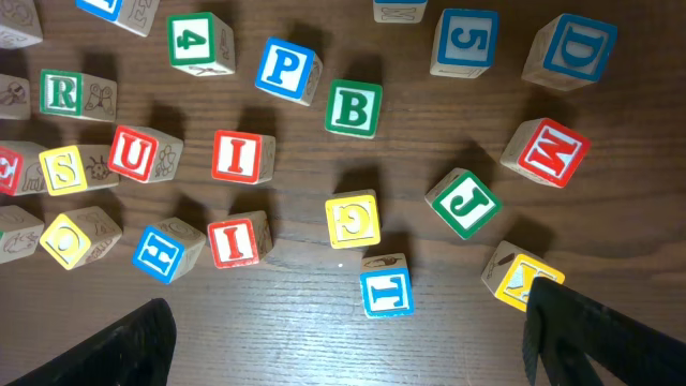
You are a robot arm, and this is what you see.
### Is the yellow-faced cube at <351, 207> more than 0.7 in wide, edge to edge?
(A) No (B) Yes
(B) Yes

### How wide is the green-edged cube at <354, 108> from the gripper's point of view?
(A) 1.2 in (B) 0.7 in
(A) 1.2 in

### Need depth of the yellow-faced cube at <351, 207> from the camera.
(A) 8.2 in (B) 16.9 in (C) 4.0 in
(A) 8.2 in

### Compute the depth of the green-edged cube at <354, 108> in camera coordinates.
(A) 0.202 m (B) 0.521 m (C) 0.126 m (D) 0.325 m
(A) 0.202 m

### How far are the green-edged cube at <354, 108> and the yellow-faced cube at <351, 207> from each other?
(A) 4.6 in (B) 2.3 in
(B) 2.3 in

